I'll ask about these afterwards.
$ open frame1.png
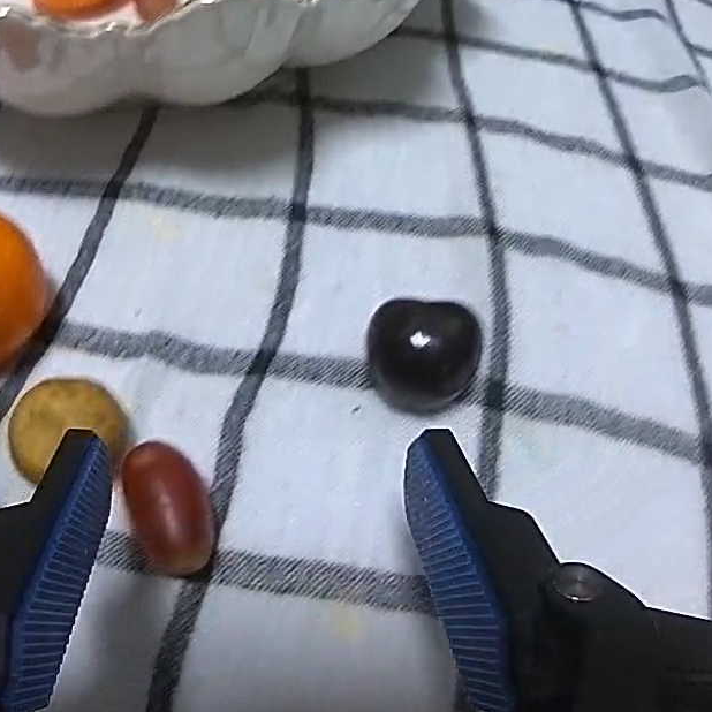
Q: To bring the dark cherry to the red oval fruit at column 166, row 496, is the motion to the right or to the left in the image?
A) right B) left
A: B) left
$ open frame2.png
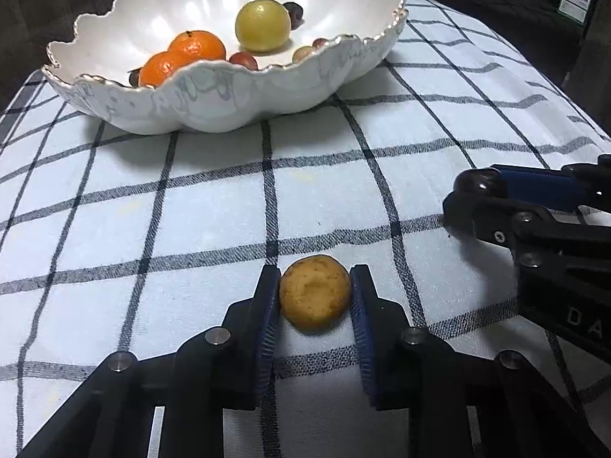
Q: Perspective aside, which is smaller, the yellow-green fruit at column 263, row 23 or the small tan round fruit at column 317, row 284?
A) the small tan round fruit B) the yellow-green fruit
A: A) the small tan round fruit
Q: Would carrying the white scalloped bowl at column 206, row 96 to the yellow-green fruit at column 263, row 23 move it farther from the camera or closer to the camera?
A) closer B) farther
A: B) farther
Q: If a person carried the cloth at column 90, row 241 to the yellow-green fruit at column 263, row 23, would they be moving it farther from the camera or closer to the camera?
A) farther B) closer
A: A) farther
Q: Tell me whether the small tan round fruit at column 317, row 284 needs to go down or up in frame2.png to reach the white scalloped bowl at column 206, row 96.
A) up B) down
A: A) up
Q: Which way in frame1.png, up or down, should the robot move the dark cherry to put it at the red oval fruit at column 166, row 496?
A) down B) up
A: A) down
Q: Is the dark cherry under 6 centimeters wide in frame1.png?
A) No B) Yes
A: B) Yes
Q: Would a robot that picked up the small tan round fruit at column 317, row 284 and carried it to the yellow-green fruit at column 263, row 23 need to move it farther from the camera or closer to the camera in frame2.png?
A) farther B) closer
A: A) farther
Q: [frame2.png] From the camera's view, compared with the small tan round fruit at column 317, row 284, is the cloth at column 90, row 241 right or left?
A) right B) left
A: B) left
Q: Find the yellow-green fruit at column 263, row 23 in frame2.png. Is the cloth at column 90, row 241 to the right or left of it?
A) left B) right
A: A) left
